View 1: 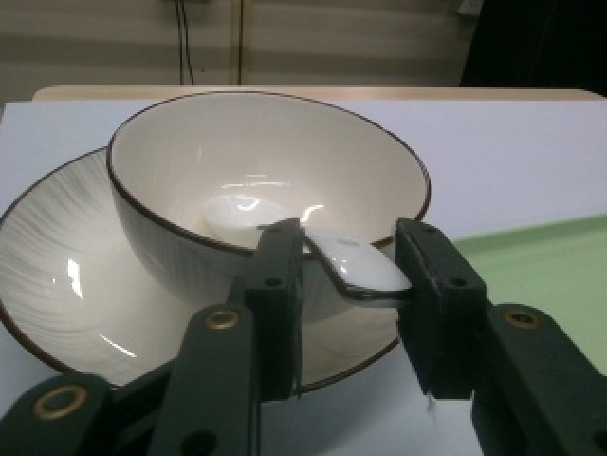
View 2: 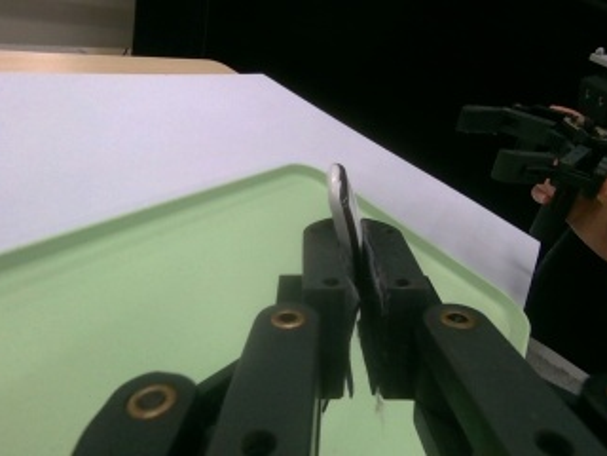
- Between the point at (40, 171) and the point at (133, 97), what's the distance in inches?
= 6.8
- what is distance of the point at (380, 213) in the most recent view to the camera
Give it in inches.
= 16.2
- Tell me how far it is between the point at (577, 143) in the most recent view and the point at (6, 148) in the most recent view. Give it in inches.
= 17.3
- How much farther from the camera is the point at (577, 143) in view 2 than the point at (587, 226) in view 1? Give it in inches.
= 2.6
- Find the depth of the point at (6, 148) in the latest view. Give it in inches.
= 11.6
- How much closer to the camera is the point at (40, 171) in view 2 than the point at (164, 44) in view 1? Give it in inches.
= 38.1
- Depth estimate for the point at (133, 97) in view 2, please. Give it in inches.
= 17.0
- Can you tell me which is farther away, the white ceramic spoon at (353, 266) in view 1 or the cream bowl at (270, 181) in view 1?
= cream bowl
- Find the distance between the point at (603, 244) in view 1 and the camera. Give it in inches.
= 10.3
